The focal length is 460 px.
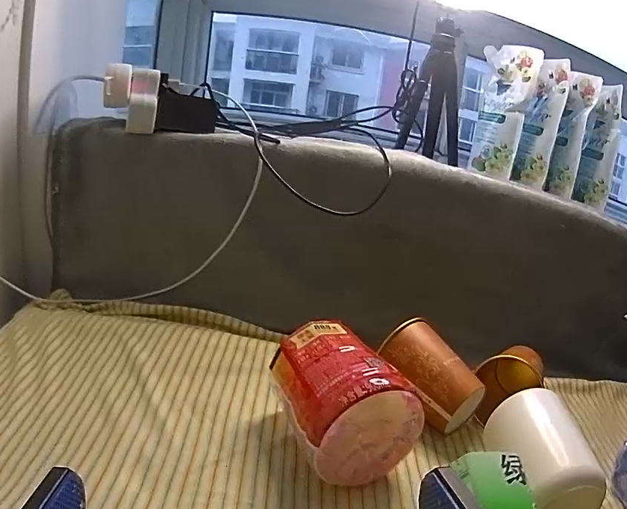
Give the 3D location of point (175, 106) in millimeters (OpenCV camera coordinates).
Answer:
(-137, -160, 450)

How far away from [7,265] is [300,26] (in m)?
0.999

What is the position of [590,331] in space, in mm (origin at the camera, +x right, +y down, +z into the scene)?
(365, 80, 518)

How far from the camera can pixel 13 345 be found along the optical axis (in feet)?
1.143

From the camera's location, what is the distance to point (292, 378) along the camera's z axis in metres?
0.295

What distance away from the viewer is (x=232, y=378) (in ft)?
1.226

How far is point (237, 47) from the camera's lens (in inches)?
45.57

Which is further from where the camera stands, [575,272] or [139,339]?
[575,272]

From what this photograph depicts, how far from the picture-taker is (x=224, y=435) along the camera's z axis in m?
0.305

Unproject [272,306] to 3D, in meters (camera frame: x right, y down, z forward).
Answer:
(-0.043, 0.055, 0.488)

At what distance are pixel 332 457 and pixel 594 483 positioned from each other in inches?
6.84

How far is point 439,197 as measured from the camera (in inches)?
18.57

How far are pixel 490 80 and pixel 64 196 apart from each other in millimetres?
628

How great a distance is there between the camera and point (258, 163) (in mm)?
452

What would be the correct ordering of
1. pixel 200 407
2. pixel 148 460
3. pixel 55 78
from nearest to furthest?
pixel 148 460
pixel 200 407
pixel 55 78

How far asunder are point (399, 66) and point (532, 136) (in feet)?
2.141

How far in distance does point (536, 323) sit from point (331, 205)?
0.938 ft

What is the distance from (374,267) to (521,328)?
20.2 cm

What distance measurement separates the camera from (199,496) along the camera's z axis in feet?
0.804

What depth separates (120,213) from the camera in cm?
46.2

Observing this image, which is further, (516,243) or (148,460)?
(516,243)

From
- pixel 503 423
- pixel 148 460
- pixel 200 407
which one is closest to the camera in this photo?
pixel 148 460

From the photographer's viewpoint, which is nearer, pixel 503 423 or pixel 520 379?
pixel 503 423
